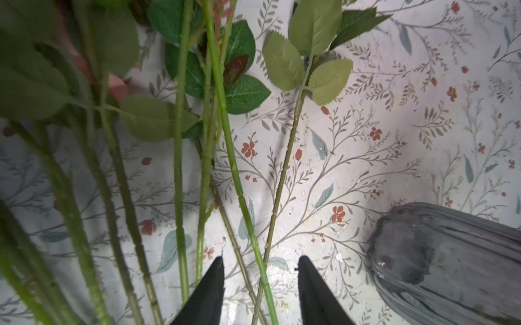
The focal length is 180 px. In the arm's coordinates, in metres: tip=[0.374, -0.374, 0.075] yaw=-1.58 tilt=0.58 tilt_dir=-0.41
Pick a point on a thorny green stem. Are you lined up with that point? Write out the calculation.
Thorny green stem: at (250, 229)
Where the gripper would land: (240, 231)
Error right in the image: about 0.004 m
Error up in the image: about 0.007 m
Image right, in the arm's axes = (cos(yaw), sin(yaw)) = (cos(-1.58), sin(-1.58)) = (-0.009, -1.000)
Image up, in the arm's axes = (-sin(yaw), cos(yaw)) = (1.000, -0.009)
Move = error right * image right + error up * image up = 0.004 * (-0.009, -1.000) + 0.007 * (1.000, -0.009) = (0.007, -0.004) m
New position = tip + move = (0.374, -0.374) + (0.007, -0.004) = (0.381, -0.378) m
Length of the move = sqrt(0.007^2 + (-0.004)^2) = 0.008 m
Lined up (within 0.02 m)? 0.008 < 0.02, so yes
